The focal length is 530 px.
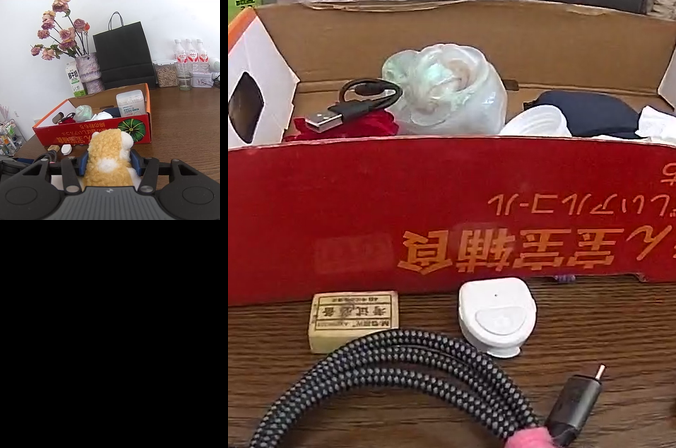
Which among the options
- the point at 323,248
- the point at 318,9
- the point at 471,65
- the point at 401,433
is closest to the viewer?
the point at 401,433

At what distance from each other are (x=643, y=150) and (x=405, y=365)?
4.27 inches

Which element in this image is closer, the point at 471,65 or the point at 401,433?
the point at 401,433

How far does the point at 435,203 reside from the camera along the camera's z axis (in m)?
0.176

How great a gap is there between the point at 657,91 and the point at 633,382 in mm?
307

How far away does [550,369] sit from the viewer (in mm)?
180

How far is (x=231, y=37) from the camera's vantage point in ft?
0.884

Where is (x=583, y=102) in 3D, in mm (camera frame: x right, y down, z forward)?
(78, -74, 302)

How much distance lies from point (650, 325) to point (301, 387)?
0.137 metres

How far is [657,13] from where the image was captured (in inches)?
20.86

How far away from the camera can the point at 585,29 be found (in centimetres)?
37.3

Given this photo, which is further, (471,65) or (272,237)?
(471,65)

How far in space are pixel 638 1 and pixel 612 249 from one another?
1.397 ft

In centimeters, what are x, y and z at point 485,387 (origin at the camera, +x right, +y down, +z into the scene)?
(1.0, 4.9, 15.4)

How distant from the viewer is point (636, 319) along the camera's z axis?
0.203 m

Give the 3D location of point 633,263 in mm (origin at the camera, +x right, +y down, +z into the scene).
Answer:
(75, 14, 209)

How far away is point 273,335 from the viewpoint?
185mm

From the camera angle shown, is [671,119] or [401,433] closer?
[401,433]

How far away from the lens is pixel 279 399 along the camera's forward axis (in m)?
0.147

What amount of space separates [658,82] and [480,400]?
354 mm

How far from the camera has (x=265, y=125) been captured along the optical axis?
273mm

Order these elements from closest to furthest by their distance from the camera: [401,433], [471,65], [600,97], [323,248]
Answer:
[401,433] → [323,248] → [471,65] → [600,97]
